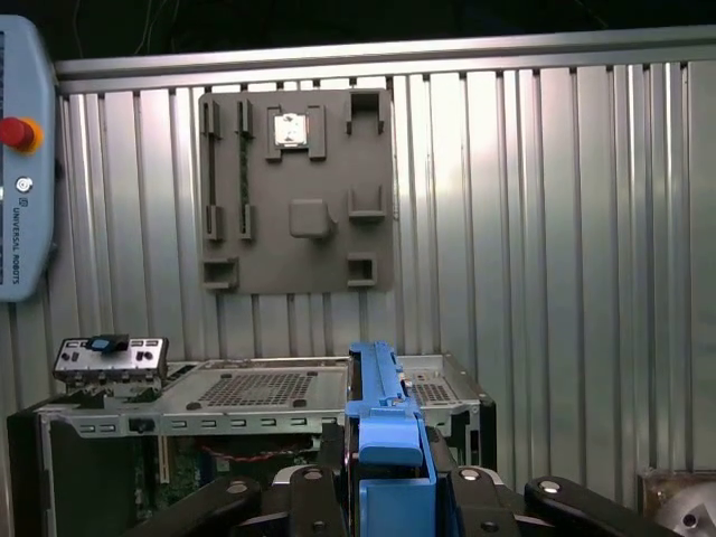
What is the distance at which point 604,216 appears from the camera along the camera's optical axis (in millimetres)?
483

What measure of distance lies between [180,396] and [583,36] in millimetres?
542

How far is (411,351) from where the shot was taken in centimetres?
49.2

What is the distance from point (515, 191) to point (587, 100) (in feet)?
0.42

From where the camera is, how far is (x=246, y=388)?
0.38 m

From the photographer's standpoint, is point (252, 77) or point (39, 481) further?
point (252, 77)

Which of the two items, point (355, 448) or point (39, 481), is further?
point (39, 481)

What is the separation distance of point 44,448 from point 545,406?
1.558ft

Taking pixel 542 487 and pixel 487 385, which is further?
pixel 487 385

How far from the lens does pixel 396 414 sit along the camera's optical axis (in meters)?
0.14

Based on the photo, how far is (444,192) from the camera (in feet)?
1.59

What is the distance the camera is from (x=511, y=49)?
47.8cm

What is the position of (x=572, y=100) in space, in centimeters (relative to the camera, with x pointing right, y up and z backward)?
(23.4, 19.0, -47.9)

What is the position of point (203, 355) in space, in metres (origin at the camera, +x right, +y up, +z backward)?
(-0.174, -0.091, -0.495)

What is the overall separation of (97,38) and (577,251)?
149.5 cm

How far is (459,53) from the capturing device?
1.575 ft

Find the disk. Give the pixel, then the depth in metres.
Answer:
(375, 382), 0.186 metres

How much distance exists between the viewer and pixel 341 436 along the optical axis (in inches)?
5.59
